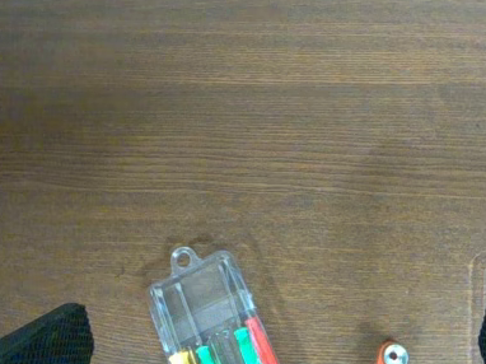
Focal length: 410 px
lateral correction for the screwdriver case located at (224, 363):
left by 0.046 meters
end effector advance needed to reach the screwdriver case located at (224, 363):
0.138 meters
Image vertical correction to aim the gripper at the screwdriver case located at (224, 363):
down
